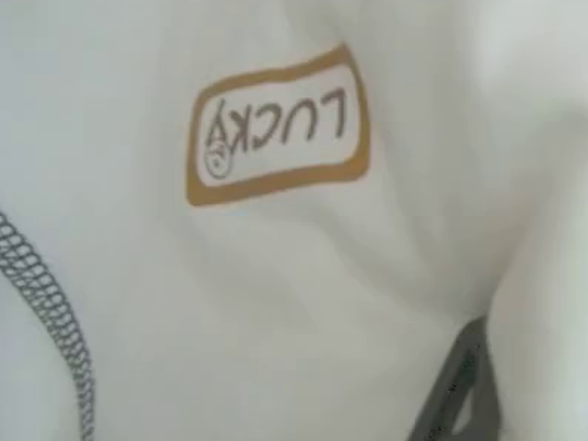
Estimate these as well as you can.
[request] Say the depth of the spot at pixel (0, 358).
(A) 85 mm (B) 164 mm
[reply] B
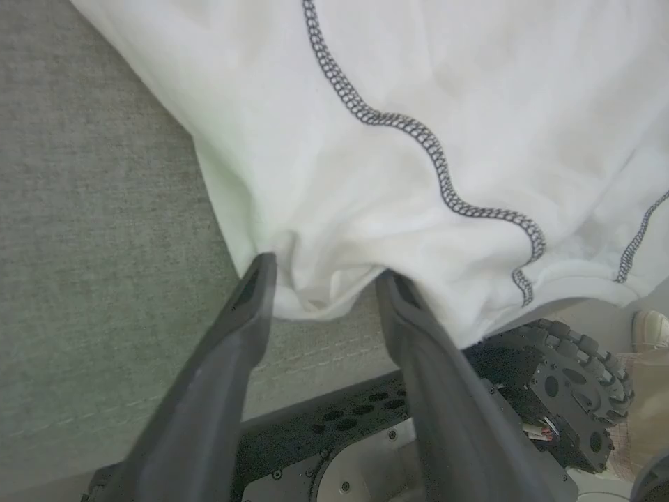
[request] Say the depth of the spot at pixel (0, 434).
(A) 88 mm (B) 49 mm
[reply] A
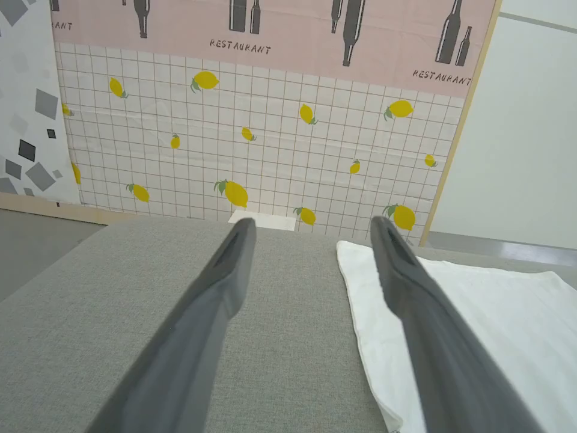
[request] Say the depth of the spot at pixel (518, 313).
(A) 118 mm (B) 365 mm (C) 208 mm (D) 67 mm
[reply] B
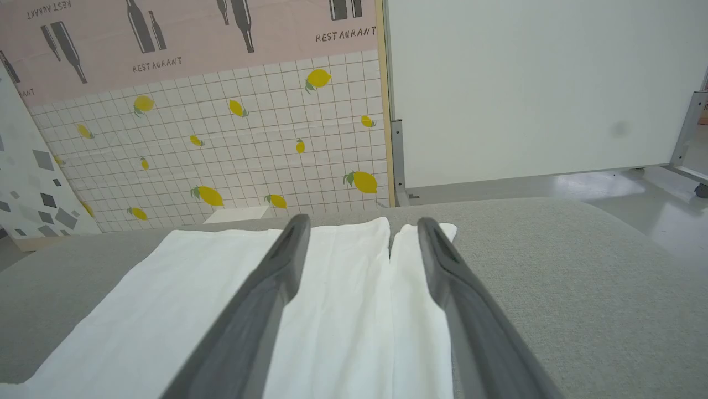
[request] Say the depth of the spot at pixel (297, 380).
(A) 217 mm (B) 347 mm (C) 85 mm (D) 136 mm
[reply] A
